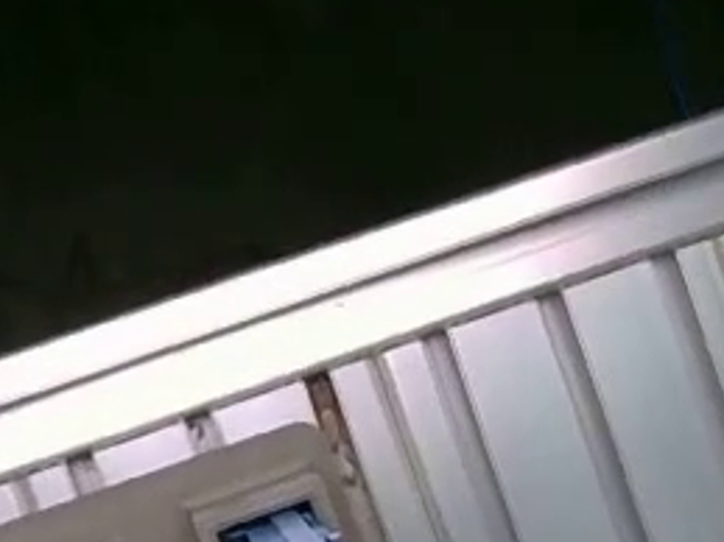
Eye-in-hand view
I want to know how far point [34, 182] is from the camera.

Somewhere near 1.16 meters.

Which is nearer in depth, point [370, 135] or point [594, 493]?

Point [594, 493] is the nearer one.

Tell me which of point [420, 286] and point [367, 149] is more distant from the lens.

point [367, 149]

